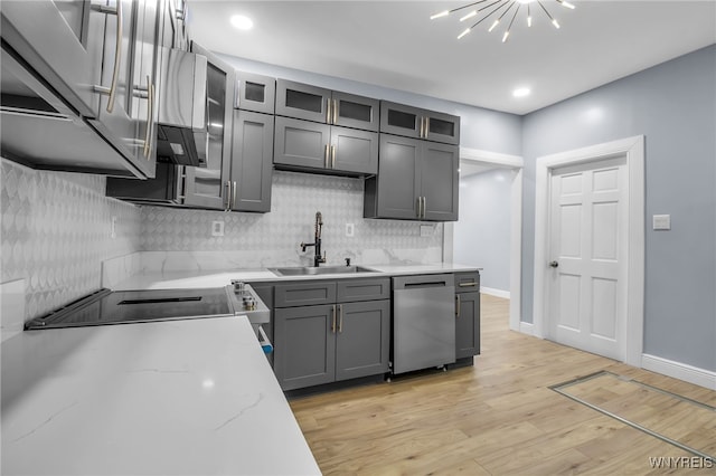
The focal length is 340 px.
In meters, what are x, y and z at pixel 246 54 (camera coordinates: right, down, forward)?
(-0.97, -1.60, 2.93)

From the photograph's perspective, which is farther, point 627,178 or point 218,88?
point 627,178

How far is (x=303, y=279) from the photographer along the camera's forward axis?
240cm

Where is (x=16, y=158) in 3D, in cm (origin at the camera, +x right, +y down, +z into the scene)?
(-92, -22, 90)

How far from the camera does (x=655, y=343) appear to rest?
9.71 ft

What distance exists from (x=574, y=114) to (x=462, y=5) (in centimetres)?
217

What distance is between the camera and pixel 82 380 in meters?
0.65

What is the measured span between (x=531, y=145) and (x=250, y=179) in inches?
134

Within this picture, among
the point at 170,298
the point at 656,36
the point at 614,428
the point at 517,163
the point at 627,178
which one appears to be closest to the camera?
the point at 170,298

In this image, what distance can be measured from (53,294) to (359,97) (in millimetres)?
2502

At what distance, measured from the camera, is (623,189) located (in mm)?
3244

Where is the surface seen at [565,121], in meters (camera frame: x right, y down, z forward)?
(2.32, -1.31, 3.75)

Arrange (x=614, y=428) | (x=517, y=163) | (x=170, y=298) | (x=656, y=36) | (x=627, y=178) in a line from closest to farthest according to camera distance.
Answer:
(x=170, y=298) → (x=614, y=428) → (x=656, y=36) → (x=627, y=178) → (x=517, y=163)

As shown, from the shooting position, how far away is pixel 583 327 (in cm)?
357

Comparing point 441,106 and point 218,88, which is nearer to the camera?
point 218,88

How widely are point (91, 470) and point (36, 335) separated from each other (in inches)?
30.4

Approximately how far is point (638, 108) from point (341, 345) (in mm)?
3449

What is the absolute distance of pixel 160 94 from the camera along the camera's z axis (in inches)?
40.0

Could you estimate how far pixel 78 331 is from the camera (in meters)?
0.97

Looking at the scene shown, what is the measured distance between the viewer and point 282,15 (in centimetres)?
241

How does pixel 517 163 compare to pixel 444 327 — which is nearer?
pixel 444 327

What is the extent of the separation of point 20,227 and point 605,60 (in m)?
4.00

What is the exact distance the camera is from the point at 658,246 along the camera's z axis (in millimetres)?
2953
